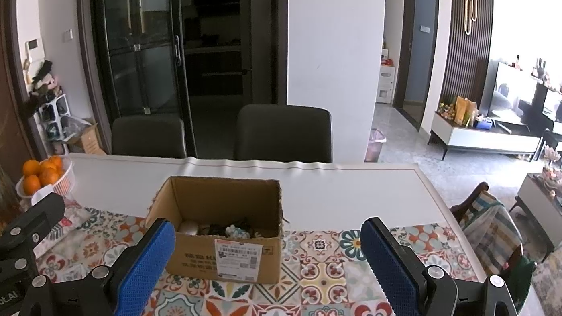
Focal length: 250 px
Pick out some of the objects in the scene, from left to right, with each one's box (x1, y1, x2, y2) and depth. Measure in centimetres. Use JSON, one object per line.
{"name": "brown cardboard box", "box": [67, 123, 107, 155], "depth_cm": 167.3}
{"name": "black chair", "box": [112, 114, 187, 158], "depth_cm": 87.8}
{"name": "brown cardboard box", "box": [147, 177, 282, 284], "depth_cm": 51.6}
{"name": "black chair", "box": [234, 104, 332, 163], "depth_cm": 95.6}
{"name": "pink trash bin", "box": [364, 128, 387, 163], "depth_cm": 196.2}

